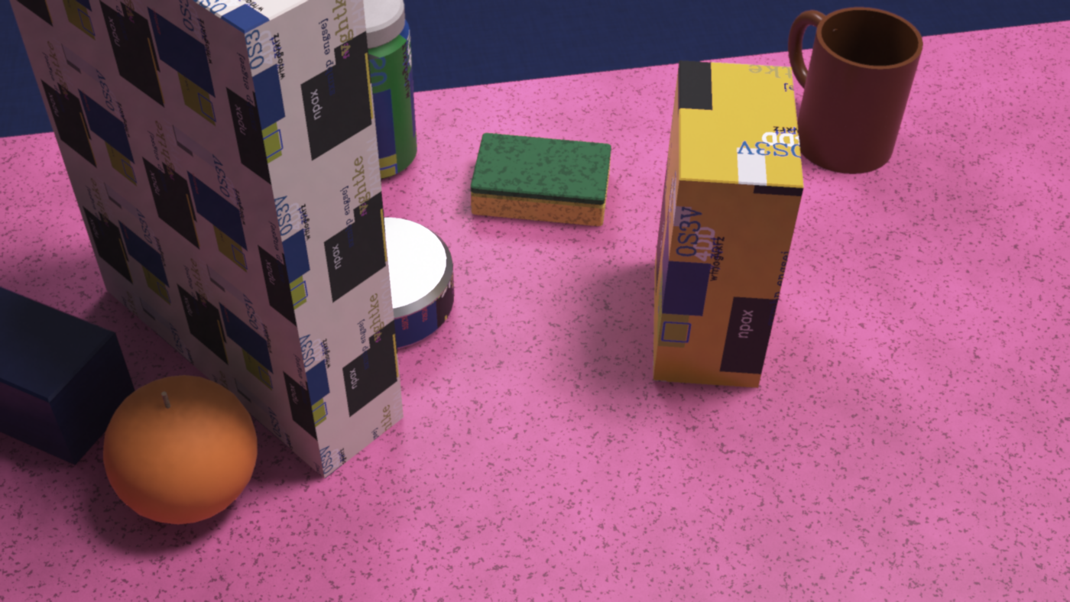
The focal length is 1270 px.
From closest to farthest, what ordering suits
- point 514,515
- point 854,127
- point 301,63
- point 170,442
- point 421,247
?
point 301,63, point 170,442, point 514,515, point 421,247, point 854,127

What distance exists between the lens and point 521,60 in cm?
214.1

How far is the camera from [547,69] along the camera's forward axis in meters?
2.13

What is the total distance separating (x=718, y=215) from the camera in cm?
63.8

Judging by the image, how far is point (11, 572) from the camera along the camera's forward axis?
643 mm

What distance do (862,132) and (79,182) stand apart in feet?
1.61

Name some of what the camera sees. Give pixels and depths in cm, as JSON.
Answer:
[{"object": "box", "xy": [724, 221], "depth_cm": 64.1}]

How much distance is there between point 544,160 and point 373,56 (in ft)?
0.43

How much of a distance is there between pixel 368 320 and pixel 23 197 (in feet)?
1.08

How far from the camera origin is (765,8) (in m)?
2.26

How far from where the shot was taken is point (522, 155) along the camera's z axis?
0.83 metres

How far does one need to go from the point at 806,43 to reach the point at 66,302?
1666 mm

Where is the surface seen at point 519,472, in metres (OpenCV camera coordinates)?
(-0.009, 0.093, 0.691)

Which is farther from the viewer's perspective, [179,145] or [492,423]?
[492,423]

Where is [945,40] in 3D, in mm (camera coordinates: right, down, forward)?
(315, -200, 973)

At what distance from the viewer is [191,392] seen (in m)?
0.64

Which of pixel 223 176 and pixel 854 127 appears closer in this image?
pixel 223 176

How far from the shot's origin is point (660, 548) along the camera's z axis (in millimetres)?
659
